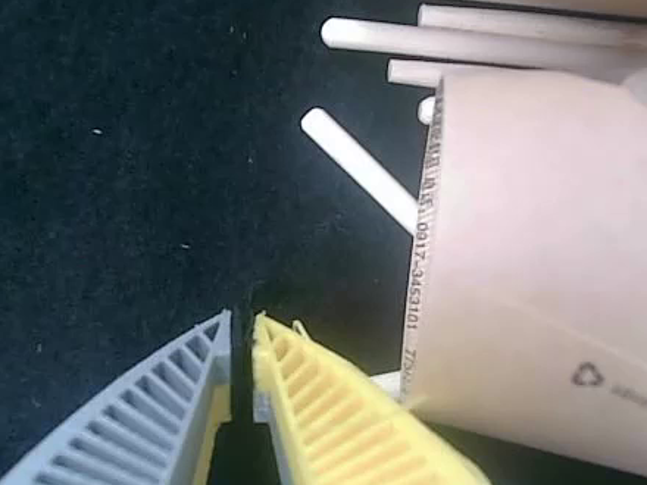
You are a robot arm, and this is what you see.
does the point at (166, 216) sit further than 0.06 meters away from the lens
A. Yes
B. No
A. Yes

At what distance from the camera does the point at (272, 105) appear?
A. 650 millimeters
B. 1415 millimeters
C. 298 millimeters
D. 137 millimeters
D. 137 millimeters

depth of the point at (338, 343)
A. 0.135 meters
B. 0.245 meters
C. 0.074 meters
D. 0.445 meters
A. 0.135 meters

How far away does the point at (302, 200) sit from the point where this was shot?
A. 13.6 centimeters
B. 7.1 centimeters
A. 13.6 centimeters

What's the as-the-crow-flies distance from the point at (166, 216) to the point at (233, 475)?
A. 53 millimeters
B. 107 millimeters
A. 53 millimeters

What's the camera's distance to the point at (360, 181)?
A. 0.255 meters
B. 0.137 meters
B. 0.137 meters

